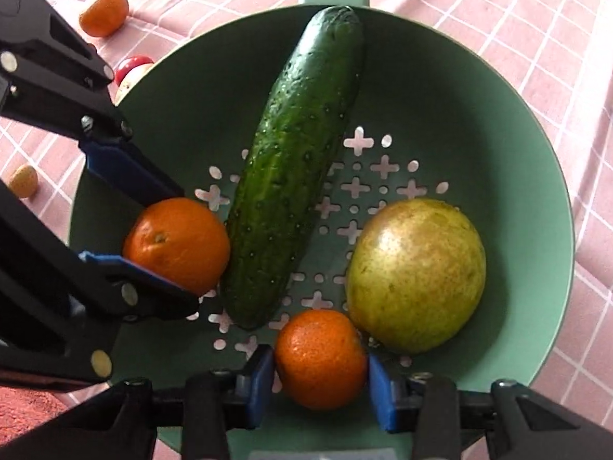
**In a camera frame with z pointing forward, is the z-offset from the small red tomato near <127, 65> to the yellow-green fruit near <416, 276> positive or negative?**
Negative

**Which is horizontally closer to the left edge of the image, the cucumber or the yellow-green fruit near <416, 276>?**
The cucumber

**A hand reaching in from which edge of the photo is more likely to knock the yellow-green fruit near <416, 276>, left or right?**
Right

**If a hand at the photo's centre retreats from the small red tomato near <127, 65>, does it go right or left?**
Right

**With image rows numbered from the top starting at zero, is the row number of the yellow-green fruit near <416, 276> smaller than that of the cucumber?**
No

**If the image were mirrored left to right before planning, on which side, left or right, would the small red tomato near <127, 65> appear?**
Right

